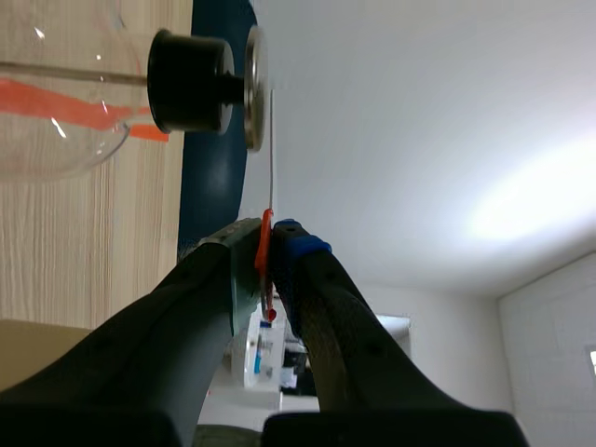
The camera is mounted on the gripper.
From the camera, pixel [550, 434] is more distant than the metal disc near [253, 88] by 1824mm.
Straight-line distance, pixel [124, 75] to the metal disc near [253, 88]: 45mm.
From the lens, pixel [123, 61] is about 126mm away.
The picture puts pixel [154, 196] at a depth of 447mm.
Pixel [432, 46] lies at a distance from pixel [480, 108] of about 293mm.
